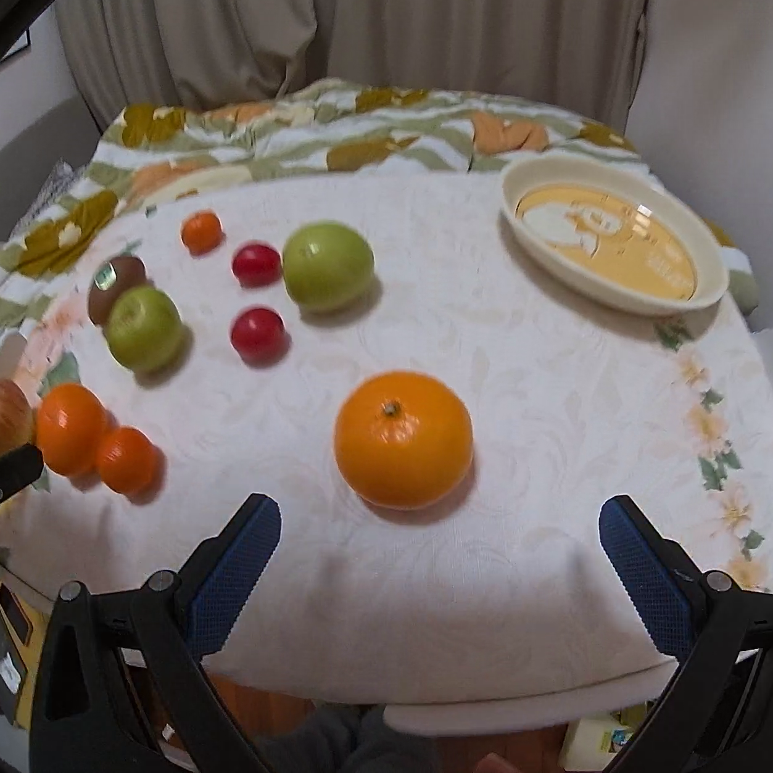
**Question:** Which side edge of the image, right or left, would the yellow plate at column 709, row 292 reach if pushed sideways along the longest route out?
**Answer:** left

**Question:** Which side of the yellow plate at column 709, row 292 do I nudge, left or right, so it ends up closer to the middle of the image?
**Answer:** right

